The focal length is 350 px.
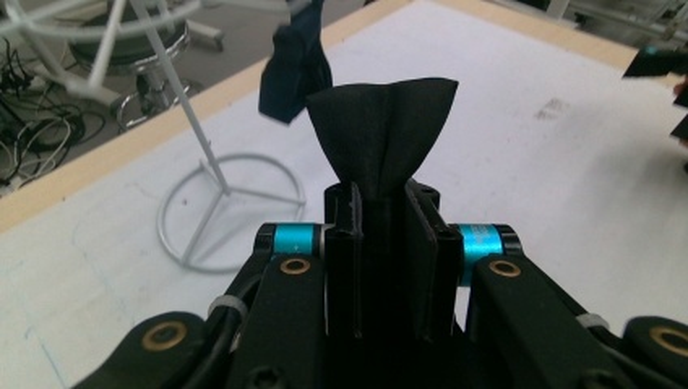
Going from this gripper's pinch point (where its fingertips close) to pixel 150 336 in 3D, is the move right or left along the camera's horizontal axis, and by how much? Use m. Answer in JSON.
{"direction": "left", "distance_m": 0.041}

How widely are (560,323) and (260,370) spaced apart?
0.153 feet

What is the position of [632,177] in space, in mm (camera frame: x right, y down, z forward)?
(291, -17, 353)

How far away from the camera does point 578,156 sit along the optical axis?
0.372 metres

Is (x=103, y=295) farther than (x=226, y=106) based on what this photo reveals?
No

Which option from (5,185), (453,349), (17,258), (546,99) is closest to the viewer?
(453,349)

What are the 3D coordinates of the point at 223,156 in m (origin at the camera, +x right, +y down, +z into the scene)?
(-0.128, -0.041, 0.372)

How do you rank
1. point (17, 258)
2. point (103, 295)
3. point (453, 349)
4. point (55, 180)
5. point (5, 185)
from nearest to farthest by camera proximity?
point (453, 349), point (103, 295), point (17, 258), point (55, 180), point (5, 185)

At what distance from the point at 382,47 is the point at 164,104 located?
1085 mm

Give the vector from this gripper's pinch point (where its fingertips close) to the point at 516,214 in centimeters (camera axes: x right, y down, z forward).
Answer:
(15.1, 1.1, 21.3)

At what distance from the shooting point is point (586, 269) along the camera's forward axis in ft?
0.958

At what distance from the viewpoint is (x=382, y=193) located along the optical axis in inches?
3.71

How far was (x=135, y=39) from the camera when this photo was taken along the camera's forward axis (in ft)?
3.194

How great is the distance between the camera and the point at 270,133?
400 millimetres

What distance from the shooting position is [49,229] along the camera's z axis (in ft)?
1.068

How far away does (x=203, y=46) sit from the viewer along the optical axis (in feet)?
5.978

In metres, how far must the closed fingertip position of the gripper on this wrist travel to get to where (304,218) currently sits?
0.221

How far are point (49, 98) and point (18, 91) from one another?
5.92 inches

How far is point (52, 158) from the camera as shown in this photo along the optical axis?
1.283 metres

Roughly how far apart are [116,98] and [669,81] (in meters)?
1.679

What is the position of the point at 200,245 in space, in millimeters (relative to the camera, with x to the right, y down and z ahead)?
(-128, 45, 313)

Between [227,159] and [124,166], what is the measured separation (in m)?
0.111

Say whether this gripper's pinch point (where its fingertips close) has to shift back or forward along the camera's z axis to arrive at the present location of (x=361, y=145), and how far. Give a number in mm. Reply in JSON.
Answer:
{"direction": "back", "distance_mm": 22}

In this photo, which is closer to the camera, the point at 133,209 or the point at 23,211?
the point at 133,209

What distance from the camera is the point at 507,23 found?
57.1cm

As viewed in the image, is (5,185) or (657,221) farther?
(5,185)

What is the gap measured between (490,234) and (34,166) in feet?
5.393
